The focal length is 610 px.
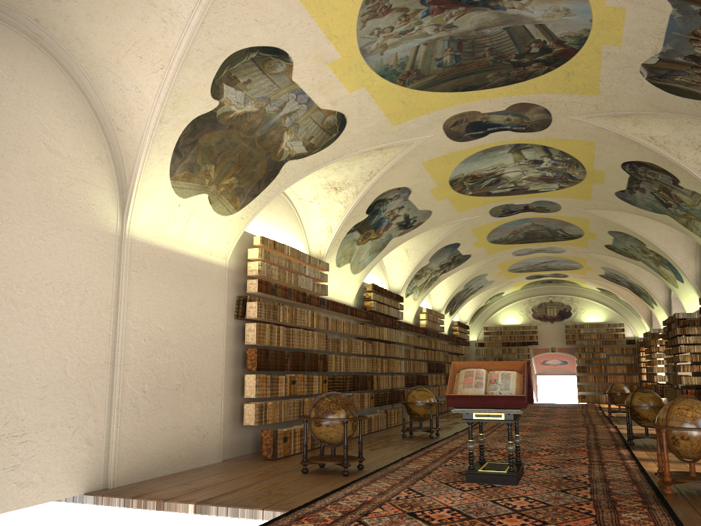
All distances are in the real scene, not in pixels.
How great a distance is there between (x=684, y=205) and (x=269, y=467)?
40.4ft

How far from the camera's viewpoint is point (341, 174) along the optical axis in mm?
15544

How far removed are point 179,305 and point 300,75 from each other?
4.75 metres

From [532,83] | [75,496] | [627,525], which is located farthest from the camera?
[532,83]

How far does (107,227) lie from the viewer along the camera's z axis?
984cm

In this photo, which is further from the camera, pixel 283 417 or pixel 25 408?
pixel 283 417

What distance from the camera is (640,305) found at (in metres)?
35.4

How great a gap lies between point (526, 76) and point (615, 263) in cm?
1872

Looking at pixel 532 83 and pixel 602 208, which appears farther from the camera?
pixel 602 208

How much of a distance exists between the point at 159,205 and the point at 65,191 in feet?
6.07

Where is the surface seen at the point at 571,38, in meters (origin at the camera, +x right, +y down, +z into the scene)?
(3.71, -3.97, 10.20)

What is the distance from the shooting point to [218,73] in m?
9.66

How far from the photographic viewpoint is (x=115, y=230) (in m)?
10.0

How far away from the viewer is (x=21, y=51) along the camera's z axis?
8470mm

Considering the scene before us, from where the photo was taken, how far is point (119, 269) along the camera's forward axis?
10.1 metres

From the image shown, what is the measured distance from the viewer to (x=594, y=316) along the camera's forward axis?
125 ft

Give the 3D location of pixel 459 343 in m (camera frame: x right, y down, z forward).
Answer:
(6.27, 3.95, 35.07)

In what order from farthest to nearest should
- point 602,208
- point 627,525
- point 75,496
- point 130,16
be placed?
point 602,208
point 75,496
point 130,16
point 627,525

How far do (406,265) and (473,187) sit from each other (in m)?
6.15

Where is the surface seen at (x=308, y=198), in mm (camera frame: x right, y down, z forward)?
(-1135, -2071, 16361)

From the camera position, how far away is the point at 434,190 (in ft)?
58.9

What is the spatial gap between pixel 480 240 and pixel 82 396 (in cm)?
1871

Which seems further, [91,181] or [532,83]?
[532,83]
